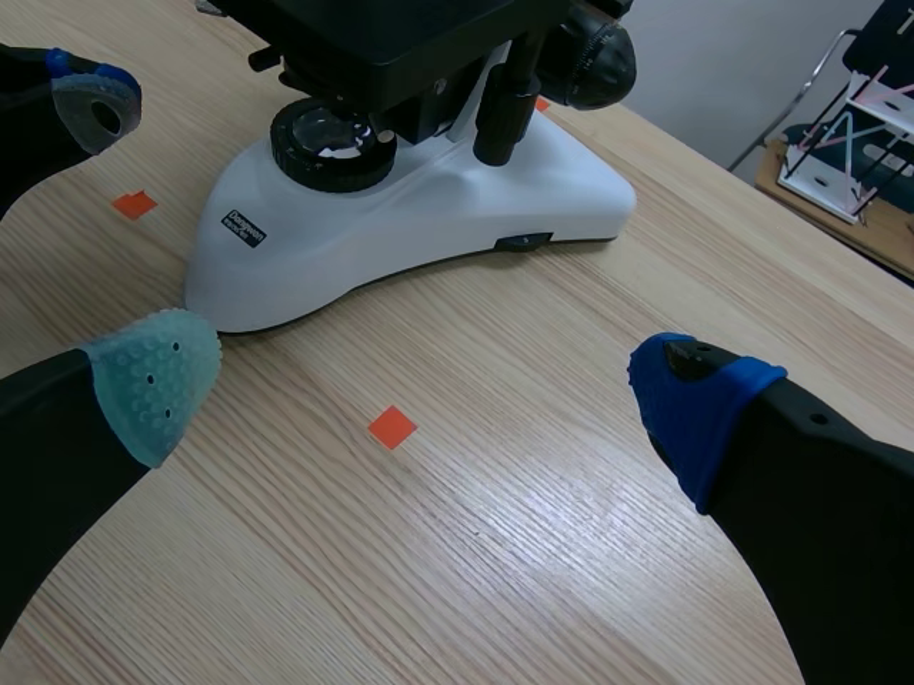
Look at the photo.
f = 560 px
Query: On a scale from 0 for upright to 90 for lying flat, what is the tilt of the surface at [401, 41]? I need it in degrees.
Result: 77
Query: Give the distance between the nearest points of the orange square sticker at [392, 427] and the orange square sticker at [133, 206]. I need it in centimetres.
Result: 19.7
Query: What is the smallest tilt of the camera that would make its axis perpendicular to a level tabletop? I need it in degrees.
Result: 33
